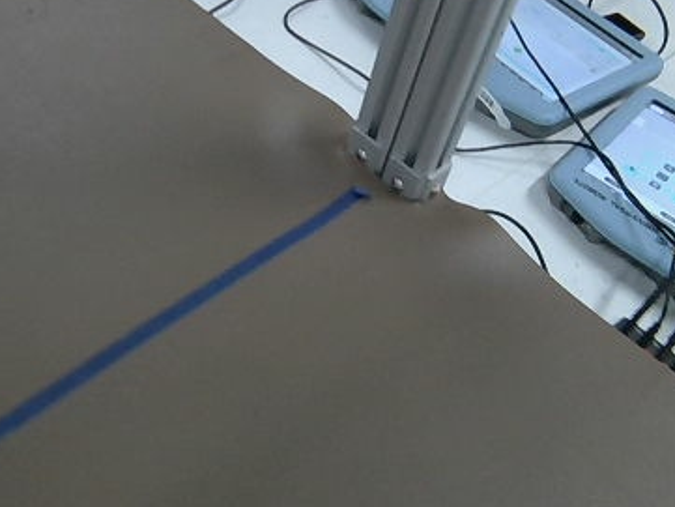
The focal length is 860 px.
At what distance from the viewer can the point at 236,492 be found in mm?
417

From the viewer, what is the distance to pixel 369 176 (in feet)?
1.901

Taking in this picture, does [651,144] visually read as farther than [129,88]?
Yes

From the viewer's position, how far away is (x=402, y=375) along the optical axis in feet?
1.586

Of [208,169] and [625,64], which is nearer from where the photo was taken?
[208,169]

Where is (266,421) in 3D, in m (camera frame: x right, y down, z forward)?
(-0.036, 0.086, 0.446)

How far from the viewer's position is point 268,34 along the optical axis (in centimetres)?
84.6

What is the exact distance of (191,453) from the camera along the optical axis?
42.5 centimetres

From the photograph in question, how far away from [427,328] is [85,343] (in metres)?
0.193

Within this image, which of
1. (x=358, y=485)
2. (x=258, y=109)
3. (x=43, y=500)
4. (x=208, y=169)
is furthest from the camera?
(x=258, y=109)

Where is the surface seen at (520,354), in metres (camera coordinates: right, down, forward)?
(0.106, 0.058, 0.511)

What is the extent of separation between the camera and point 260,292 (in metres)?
0.499

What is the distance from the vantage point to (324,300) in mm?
506

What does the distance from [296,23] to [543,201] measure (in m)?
0.310

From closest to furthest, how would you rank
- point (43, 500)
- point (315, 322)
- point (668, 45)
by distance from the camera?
point (43, 500) < point (315, 322) < point (668, 45)

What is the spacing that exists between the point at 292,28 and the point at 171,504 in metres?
0.571

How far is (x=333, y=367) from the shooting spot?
1.562ft

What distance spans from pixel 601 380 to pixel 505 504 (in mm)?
108

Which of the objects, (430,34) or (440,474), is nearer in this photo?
(440,474)

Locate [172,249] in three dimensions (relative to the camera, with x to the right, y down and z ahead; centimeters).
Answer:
(-9.7, -0.2, 50.6)

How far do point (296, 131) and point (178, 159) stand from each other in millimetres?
89

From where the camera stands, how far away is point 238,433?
1.438 ft

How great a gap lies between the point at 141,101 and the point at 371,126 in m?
0.160
